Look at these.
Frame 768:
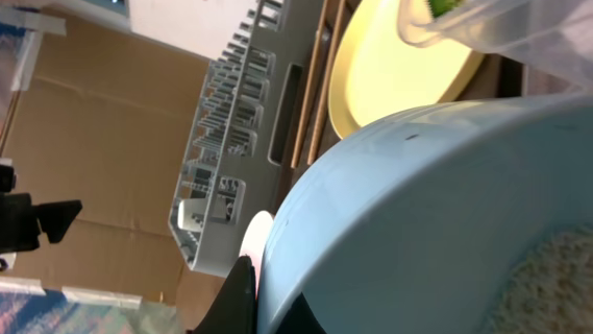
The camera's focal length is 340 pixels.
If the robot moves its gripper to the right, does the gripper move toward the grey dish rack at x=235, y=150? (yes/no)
No.

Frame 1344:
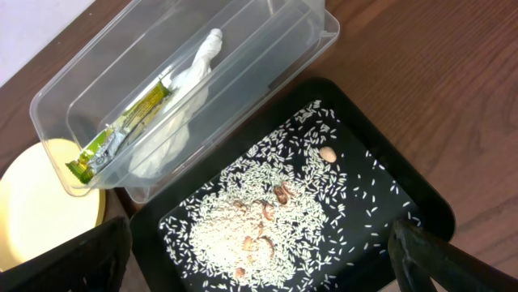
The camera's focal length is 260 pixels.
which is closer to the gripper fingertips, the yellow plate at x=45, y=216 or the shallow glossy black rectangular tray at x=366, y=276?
The shallow glossy black rectangular tray.

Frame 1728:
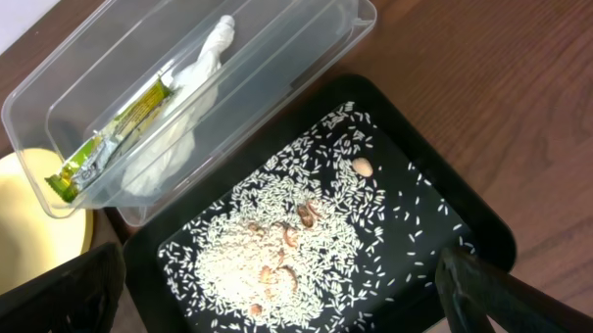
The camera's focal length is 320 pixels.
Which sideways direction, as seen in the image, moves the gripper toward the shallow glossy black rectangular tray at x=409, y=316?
Right.

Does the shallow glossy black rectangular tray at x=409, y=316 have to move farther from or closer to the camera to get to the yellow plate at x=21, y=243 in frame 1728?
Farther.

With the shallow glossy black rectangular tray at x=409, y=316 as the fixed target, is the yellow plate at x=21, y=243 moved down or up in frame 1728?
Down.

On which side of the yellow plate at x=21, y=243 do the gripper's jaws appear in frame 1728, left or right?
Right.

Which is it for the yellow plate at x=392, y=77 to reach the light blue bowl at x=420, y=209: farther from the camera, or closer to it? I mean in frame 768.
Closer.

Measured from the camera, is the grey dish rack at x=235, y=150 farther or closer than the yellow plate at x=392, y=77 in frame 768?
Farther.

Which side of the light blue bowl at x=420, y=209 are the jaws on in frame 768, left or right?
Left.

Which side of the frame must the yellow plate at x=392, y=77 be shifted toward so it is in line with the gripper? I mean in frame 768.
Left.

